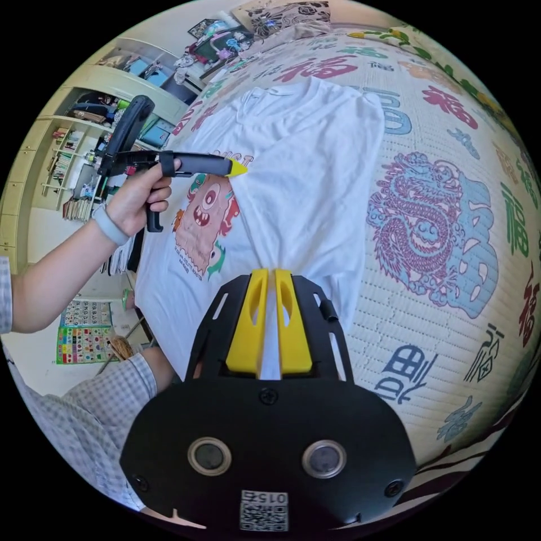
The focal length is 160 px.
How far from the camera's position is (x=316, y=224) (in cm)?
16.5

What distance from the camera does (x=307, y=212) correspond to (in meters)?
0.172

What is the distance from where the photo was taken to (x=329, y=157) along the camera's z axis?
15.8 cm

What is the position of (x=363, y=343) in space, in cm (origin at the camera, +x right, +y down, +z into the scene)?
(9.6, 7.2, 13.8)

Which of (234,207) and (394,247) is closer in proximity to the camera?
(394,247)

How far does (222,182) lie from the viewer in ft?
0.802

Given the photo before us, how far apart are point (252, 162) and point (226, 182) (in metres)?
0.058

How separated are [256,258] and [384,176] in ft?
0.612

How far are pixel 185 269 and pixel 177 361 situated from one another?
0.236 metres

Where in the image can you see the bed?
(450,237)

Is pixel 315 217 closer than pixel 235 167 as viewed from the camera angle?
Yes

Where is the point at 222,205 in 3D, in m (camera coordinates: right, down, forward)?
(-0.082, -0.113, 0.240)

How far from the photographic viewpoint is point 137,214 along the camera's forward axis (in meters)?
0.174

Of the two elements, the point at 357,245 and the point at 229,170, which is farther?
the point at 229,170

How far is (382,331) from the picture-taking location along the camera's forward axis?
130 mm

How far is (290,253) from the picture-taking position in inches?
7.01

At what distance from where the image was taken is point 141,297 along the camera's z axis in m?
0.455

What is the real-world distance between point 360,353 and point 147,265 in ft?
1.935
